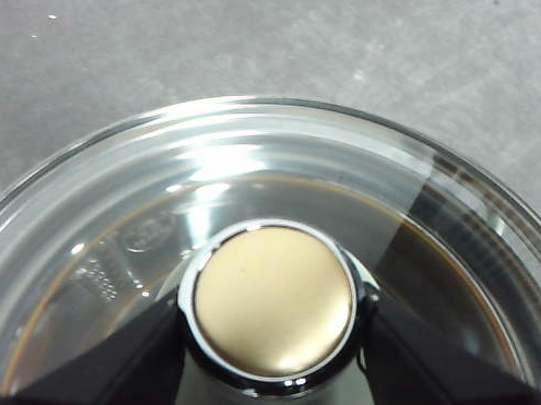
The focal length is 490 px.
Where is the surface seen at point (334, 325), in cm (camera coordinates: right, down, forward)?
(1.3, 2.5, 10.2)

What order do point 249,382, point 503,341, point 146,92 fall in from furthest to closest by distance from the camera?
point 146,92
point 503,341
point 249,382

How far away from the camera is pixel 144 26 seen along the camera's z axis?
1.514 feet

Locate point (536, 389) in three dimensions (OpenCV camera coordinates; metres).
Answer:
(0.089, 0.063, 0.168)

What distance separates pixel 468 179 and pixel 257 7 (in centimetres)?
35.9

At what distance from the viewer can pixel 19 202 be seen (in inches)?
6.89

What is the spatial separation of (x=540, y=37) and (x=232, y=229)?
19.15 inches

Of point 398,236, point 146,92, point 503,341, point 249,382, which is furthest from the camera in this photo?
point 146,92

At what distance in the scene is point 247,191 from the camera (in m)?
0.206

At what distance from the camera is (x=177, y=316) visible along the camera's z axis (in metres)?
0.112

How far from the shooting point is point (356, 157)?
201mm

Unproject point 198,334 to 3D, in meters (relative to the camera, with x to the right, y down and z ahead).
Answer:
(-0.015, 0.027, 0.102)

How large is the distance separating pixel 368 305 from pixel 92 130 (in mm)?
339

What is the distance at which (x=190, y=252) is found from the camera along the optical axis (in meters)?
0.203

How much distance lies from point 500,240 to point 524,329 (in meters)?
0.032

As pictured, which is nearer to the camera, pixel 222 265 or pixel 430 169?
pixel 222 265

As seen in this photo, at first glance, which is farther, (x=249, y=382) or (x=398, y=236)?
(x=398, y=236)

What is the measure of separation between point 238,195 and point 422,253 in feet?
0.254

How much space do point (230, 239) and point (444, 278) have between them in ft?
0.366

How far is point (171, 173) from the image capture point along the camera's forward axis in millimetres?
200

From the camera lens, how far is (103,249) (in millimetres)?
192

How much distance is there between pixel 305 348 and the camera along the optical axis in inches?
3.93
